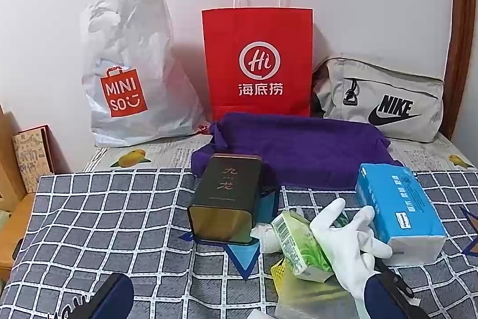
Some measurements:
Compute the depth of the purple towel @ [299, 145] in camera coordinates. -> I'd say 54.7 centimetres.
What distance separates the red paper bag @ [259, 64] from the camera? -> Close to 53.7 centimetres.
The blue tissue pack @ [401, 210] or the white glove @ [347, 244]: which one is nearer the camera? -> The white glove is in front.
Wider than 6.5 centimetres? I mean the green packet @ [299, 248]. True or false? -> false
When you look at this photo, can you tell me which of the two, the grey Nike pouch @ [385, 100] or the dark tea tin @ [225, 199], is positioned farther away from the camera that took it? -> The grey Nike pouch is more distant.
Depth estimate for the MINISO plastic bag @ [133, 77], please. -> Somewhere near 45.3 centimetres.
